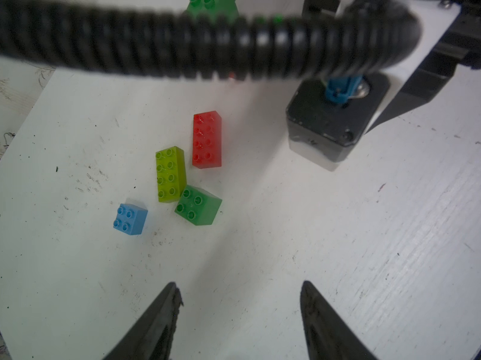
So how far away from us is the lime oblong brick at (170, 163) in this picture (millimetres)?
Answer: Looks like 257 mm.
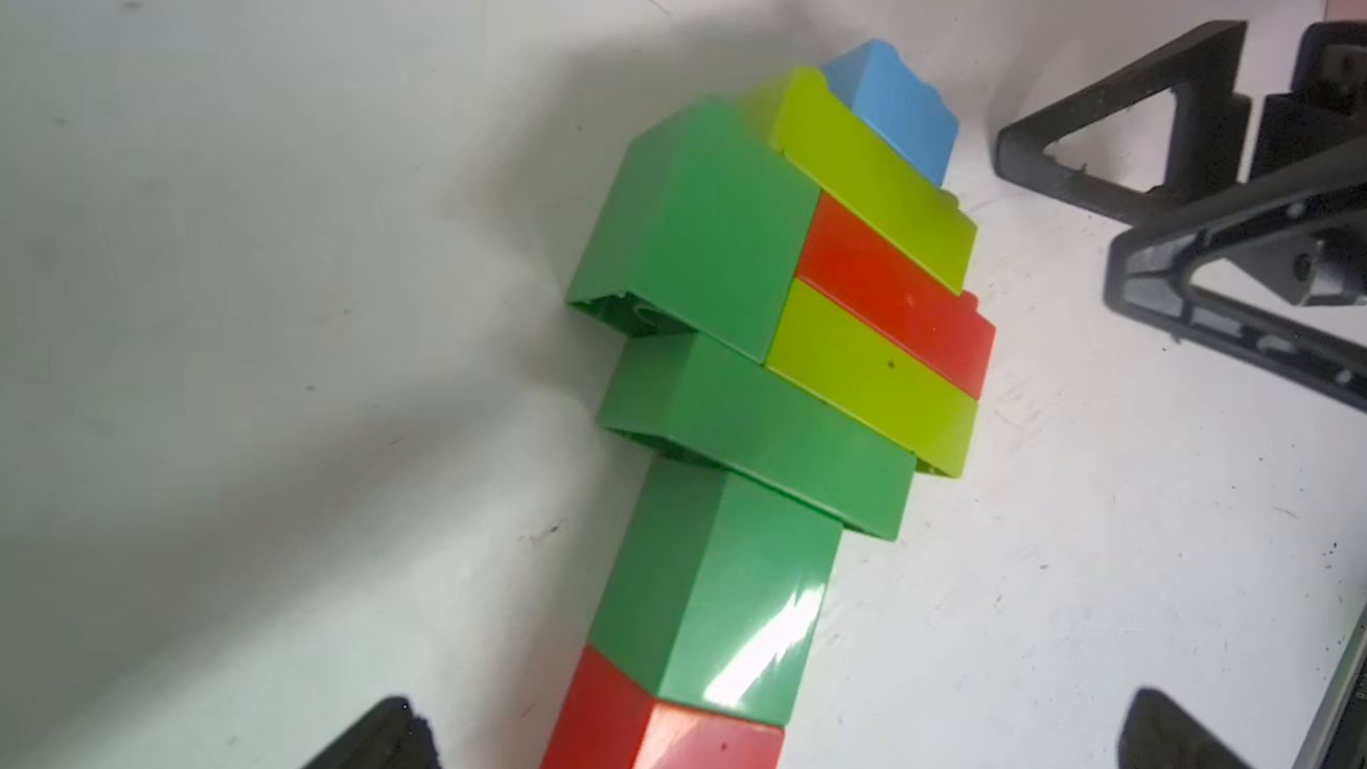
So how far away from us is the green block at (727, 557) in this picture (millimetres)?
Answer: Looks like 130 mm.
